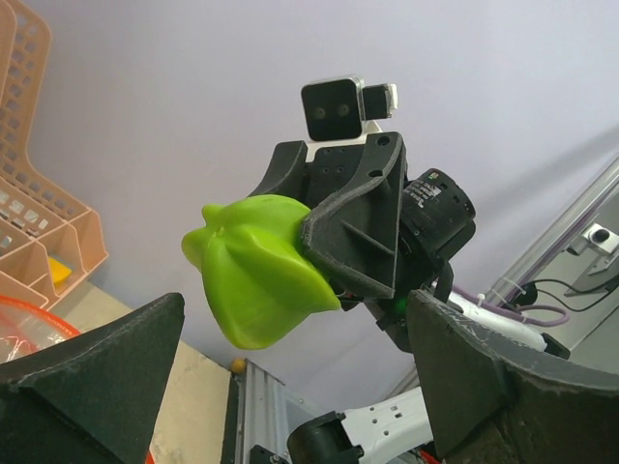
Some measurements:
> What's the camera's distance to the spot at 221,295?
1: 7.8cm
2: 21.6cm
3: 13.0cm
3
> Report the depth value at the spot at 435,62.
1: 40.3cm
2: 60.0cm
2
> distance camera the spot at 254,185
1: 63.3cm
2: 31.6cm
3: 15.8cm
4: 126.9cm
1
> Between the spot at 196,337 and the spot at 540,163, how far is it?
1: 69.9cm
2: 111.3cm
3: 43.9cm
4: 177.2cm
1
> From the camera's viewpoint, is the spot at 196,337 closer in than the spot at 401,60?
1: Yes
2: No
2
